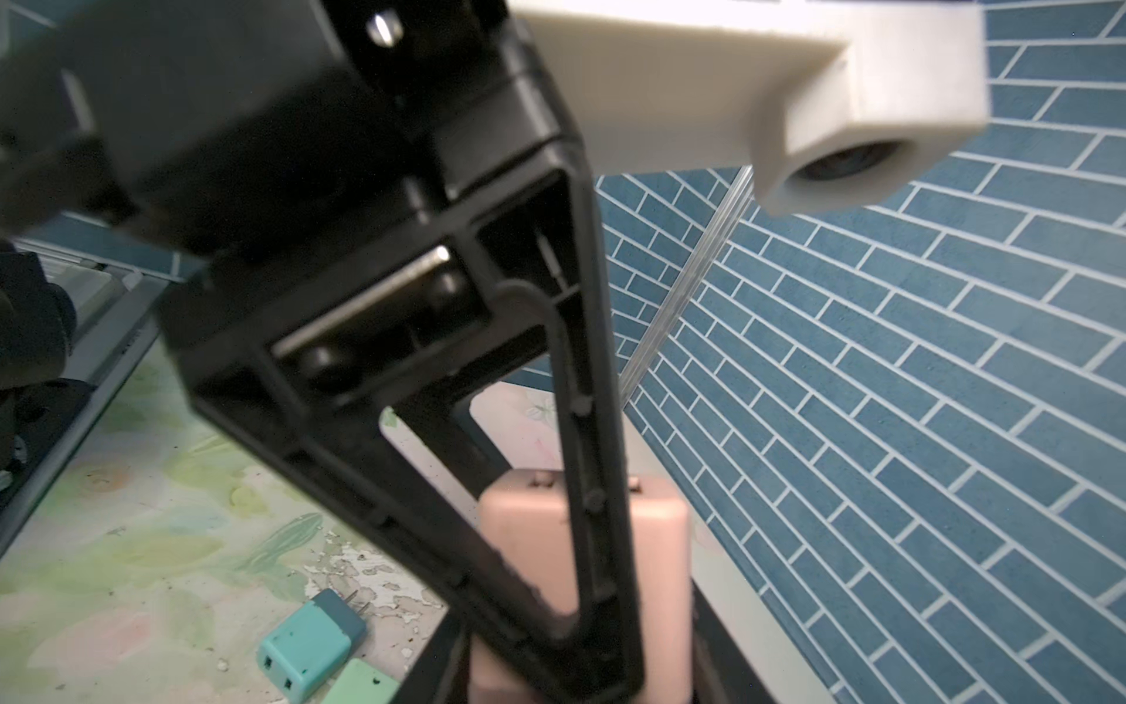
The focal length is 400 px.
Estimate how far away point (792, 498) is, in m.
0.584
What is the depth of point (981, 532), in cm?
42.5
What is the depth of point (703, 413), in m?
0.728
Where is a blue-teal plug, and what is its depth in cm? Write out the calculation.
Pixel: (307, 649)
Edge pixels: (287, 619), (335, 670)
Size in pixels = √((335 - 287)² + (670 - 619)²) = 70 px
Real size ≈ 4.4 cm
Depth = focal length · real size / size in pixels = 400 · 4.4 / 70 = 25.1 cm
